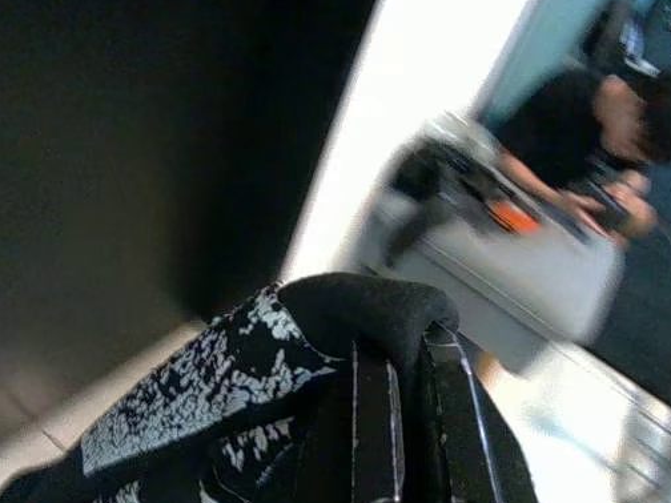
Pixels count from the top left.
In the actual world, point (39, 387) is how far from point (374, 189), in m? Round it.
approx. 0.72 meters

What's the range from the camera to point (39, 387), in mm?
approx. 846 millimeters

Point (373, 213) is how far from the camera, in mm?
approx. 1241 millimeters

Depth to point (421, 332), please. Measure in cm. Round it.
approx. 9 centimeters

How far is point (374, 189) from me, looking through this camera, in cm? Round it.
approx. 117 centimeters

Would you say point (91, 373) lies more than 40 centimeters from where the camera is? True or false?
true

